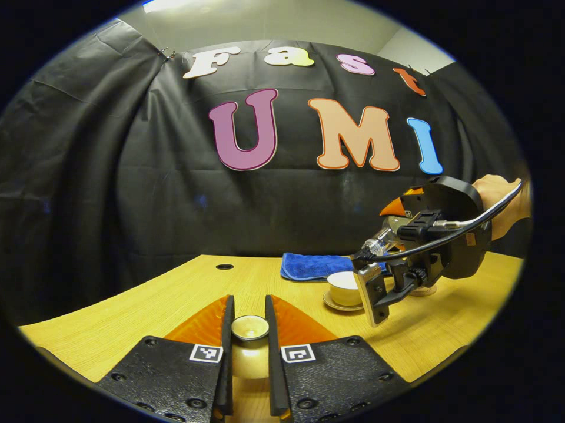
How far away from the viewer does the spot at pixel (148, 228) sit? Answer: ~51.9 cm
Say the depth of the spot at pixel (317, 151). Answer: ~60.8 cm
Distance between the open teacup near (344, 286) and the wooden table near (156, 305) please Answer: ~30.7 cm
